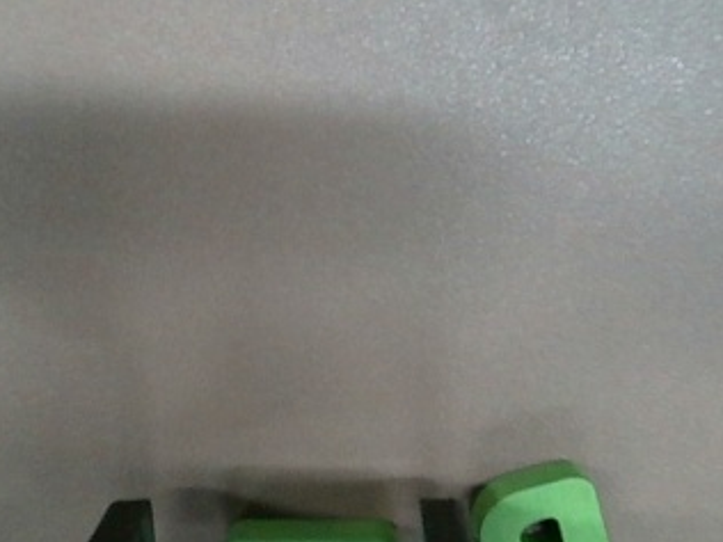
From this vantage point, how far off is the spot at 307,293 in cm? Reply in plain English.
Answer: The z-distance from the camera to the spot at 307,293 is 15.6 cm.
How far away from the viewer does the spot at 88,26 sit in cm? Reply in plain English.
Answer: The spot at 88,26 sits 14.6 cm from the camera.
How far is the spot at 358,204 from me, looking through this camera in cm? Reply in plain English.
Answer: In camera coordinates, the spot at 358,204 has a depth of 15.3 cm.
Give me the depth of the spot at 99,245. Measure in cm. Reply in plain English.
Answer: The camera depth at the spot at 99,245 is 15.3 cm.
